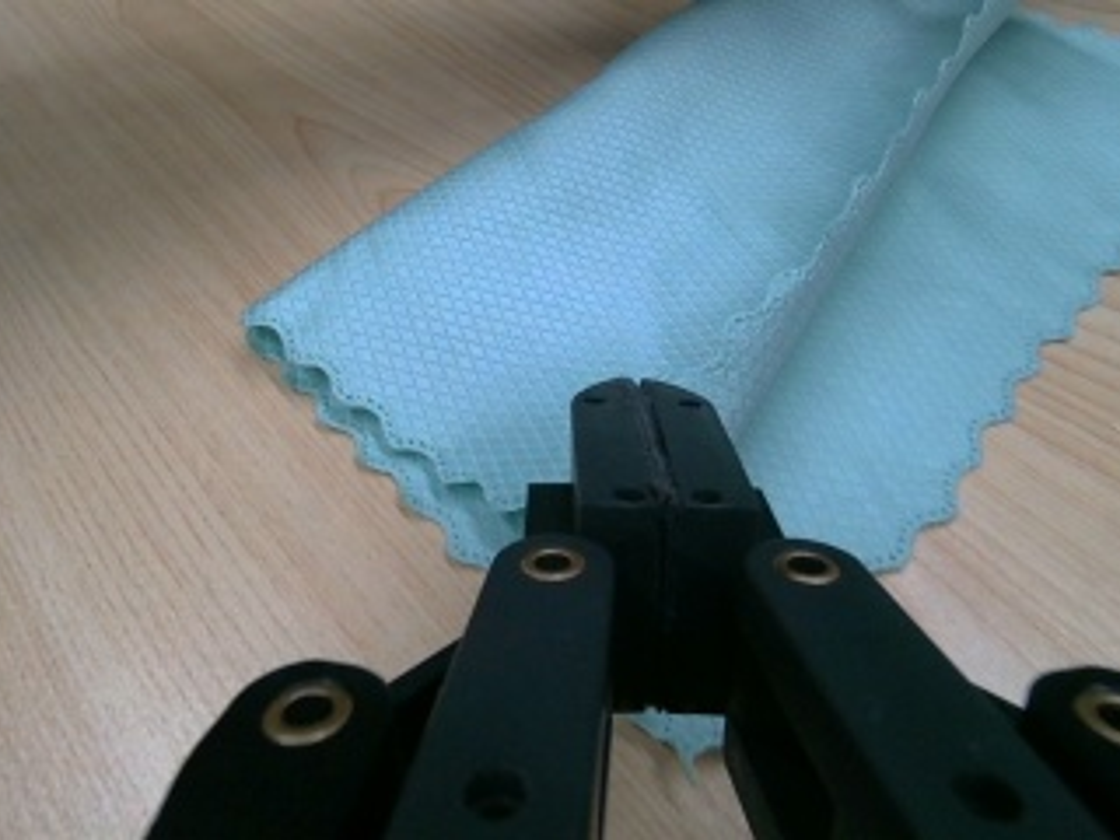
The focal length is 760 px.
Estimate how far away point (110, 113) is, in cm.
22.1
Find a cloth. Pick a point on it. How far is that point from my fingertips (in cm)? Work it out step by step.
Where the fingertips would meet: pixel (633, 464), depth ≈ 11.2 cm
Cloth: pixel (803, 222), depth ≈ 17.8 cm
Forward = object depth − fingertip depth = 17.8 − 11.2 = 6.6 cm
Right of the fingertips ≈ 4.5 cm
Down from the fingertips ≈ -5.3 cm
Total distance = √(forward² + right² + down²) = √(6.6² + 4.5² + (-5.3)²) = 9.6 cm
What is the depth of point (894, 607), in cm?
6.6
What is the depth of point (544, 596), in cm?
6.8
